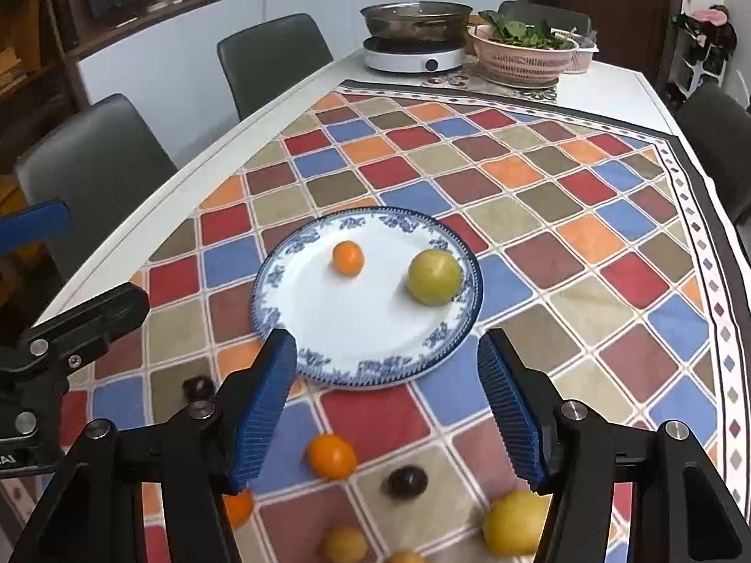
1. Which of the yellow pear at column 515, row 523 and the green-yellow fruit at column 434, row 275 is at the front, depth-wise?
Should be the yellow pear.
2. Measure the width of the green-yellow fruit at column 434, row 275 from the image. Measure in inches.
Looks like 2.0 in.
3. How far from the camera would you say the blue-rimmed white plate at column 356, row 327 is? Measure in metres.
0.325 m or so.
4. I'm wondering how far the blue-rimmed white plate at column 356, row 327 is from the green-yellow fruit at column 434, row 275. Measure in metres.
They're about 0.082 m apart.
